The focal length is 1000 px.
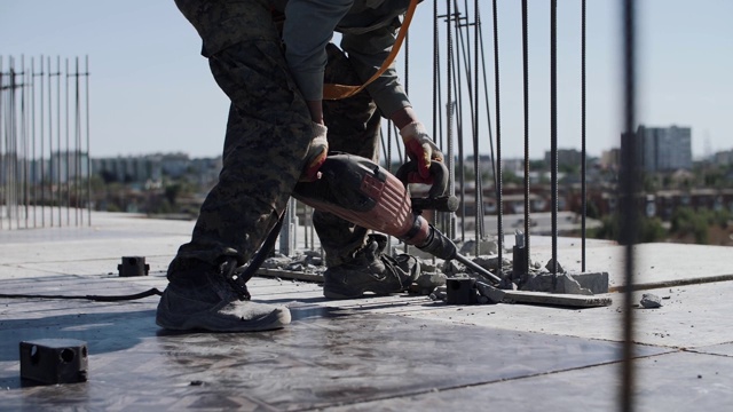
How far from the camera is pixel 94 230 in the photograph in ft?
32.7

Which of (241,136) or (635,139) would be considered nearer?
(635,139)

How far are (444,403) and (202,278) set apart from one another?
1.30 metres

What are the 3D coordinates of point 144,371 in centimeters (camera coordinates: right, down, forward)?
(-53, 40, 240)

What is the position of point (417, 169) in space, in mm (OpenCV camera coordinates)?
(191, -135, 3748)

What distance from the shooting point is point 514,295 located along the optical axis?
12.3 ft

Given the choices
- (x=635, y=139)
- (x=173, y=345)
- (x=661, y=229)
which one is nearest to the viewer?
(x=635, y=139)

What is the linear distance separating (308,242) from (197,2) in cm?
449

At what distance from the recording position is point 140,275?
501cm

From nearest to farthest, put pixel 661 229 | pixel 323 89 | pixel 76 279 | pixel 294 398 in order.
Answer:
pixel 294 398, pixel 323 89, pixel 76 279, pixel 661 229

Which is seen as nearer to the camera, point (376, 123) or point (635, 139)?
point (635, 139)

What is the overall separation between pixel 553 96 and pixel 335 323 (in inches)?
52.0

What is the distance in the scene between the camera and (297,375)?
232 centimetres

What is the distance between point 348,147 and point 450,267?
34.4 inches

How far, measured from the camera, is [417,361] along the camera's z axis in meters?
2.50

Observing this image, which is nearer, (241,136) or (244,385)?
(244,385)

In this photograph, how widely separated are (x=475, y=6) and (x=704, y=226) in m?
34.3

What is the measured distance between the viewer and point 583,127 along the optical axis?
4375 mm

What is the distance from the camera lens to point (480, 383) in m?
2.20

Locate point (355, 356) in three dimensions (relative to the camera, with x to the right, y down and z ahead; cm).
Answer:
(-3, 39, 257)

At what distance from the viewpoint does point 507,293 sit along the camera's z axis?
12.4 ft

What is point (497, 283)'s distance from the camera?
400 centimetres

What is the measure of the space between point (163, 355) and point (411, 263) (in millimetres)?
1599
